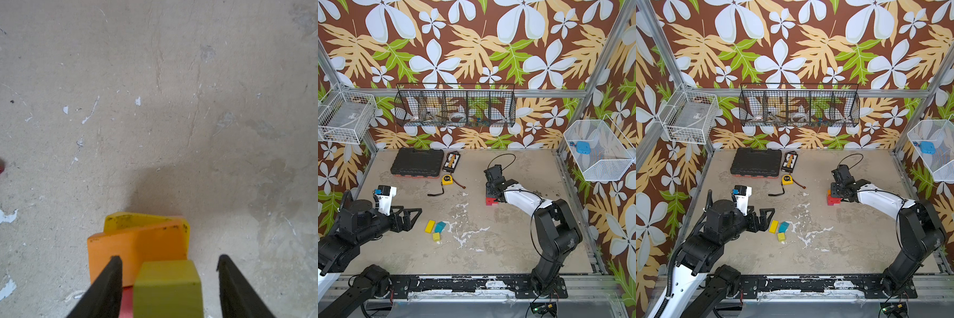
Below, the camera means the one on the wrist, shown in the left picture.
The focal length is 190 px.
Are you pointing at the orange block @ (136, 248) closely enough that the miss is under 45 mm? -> Yes.
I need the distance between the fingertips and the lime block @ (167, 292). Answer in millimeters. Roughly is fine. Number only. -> 16
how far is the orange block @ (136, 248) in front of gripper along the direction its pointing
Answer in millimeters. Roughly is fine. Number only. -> 16
